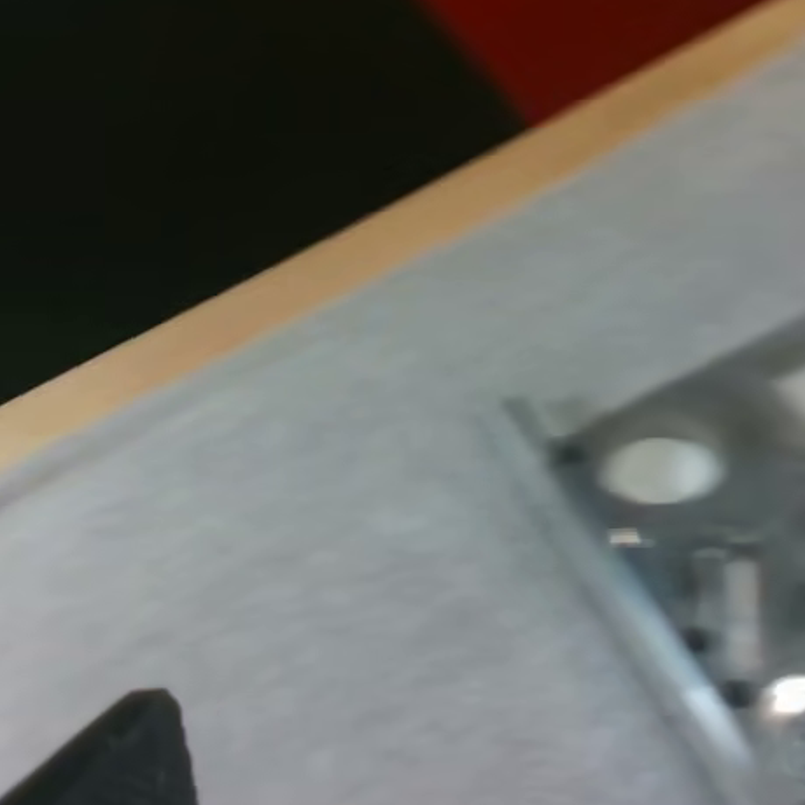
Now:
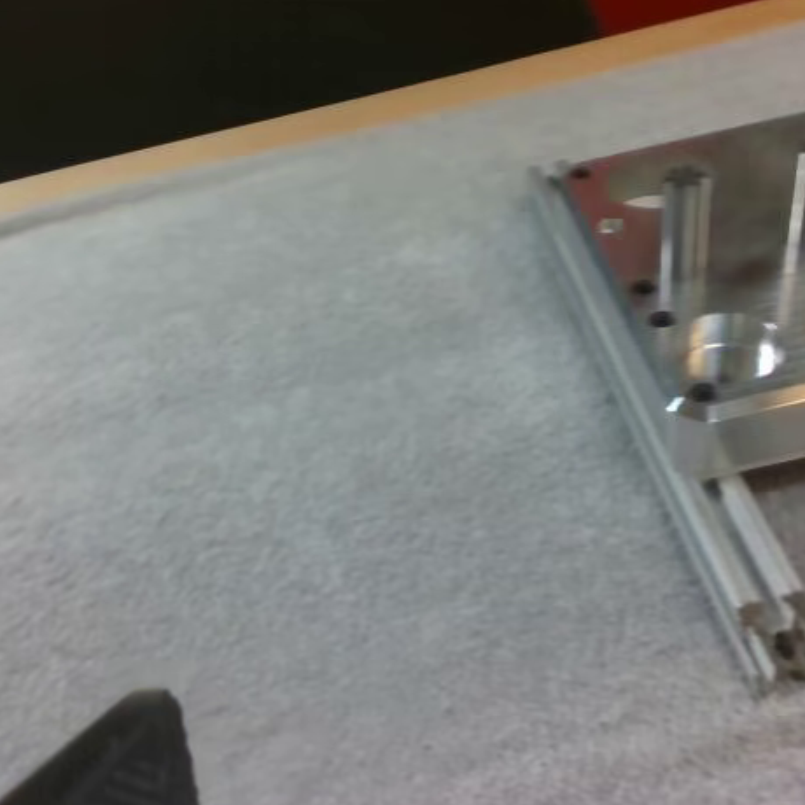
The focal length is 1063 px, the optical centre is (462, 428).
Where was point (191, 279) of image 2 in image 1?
[152, 598]
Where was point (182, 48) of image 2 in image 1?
[33, 188]
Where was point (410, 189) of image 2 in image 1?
[364, 419]
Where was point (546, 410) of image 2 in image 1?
[602, 744]
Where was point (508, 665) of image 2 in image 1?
out of view
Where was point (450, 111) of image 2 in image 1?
[377, 287]
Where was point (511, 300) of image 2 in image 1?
[520, 577]
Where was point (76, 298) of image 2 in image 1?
[27, 650]
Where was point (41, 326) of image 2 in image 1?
out of view
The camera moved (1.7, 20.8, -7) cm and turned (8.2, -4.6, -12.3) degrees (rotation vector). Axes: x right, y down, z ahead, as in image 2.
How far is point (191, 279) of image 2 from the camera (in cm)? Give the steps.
In image 1: (152, 598)
Lens distortion: small
Corrected for the turn = (152, 598) rotated by (-8.2, 4.6, 12.3) degrees = (189, 690)
Disparity in y = 690 - 279 = 411 px
Pixels from centre = 690 - 428 = 262 px
Depth = (focal length * move down - pixels from centre * move ahead) / disparity = (1063 * 20.8 - 262 * (-7)) / 411 = (22110.4 - (-1834)) / 411 = 23944.4 / 411 = 58.3 cm
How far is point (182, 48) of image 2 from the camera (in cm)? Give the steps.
In image 1: (33, 188)
Lens distortion: small
Corrected for the turn = (33, 188) rotated by (-8.2, 4.6, 12.3) degrees = (180, 275)
Disparity in y = 275 - 48 = 227 px
Pixels from centre = 275 - 428 = -153 px
Depth = (focal length * move down - pixels from centre * move ahead) / disparity = (1063 * 20.8 - (-153) * (-7)) / 227 = (22110.4 - 1071) / 227 = 21039.4 / 227 = 92.7 cm
